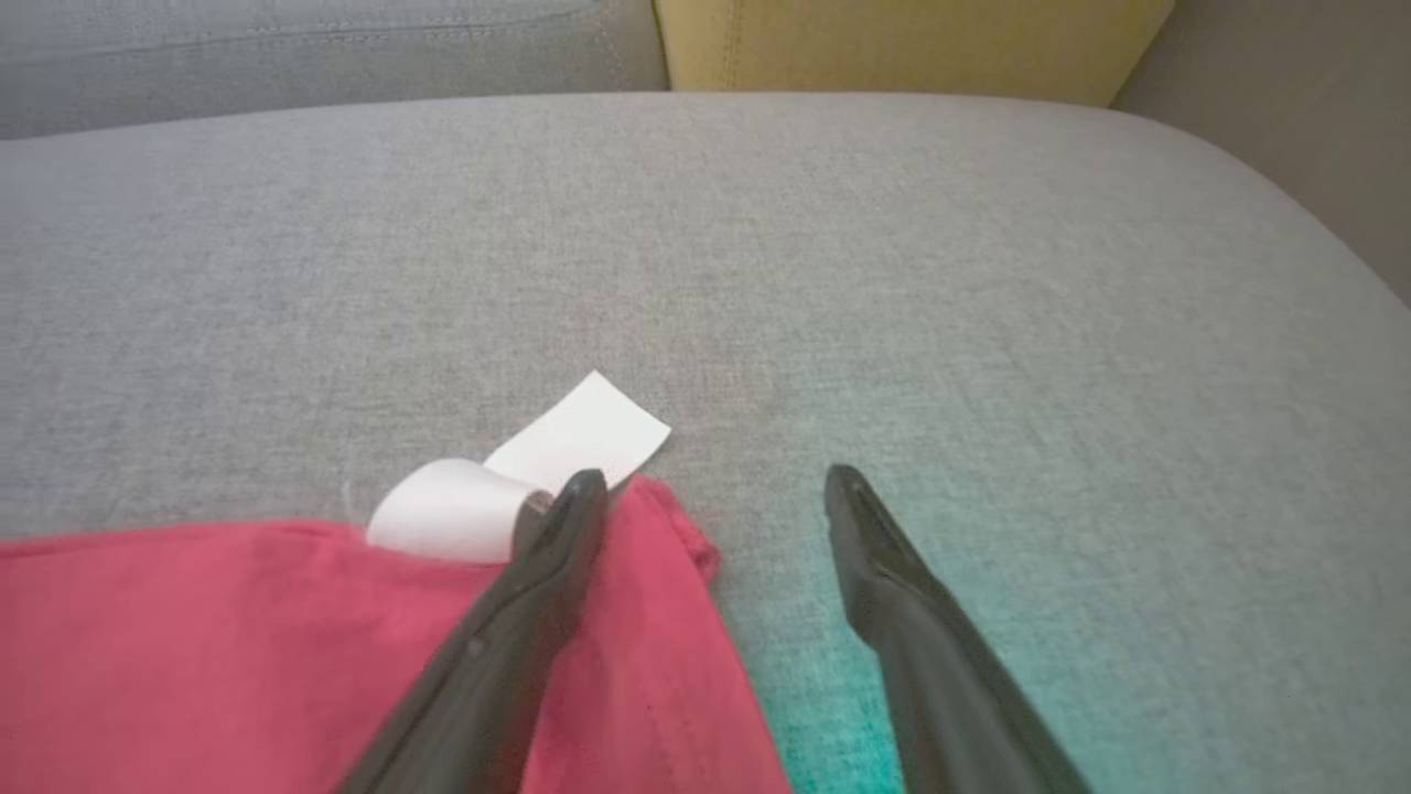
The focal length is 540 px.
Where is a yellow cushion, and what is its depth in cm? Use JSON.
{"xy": [1055, 51], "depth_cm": 31.9}
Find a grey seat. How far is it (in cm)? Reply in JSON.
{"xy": [982, 296], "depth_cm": 16.0}
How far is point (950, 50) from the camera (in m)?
0.308
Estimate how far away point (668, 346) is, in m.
0.138
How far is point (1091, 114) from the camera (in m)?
0.261
